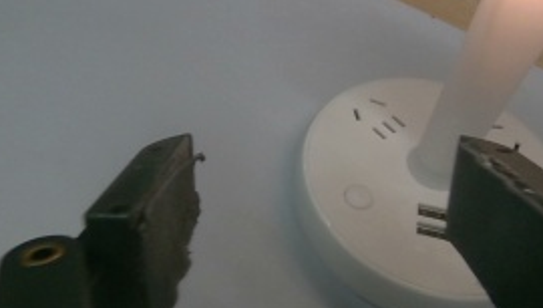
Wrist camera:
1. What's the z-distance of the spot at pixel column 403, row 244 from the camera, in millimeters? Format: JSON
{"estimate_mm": 164}
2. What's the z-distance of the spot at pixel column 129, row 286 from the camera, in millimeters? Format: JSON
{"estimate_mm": 70}
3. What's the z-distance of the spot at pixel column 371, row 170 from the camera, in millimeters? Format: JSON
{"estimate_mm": 183}
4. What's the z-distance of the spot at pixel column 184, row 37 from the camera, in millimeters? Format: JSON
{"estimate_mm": 279}
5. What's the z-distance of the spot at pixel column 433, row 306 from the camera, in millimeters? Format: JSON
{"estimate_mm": 157}
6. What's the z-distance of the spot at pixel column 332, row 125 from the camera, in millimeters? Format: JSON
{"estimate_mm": 198}
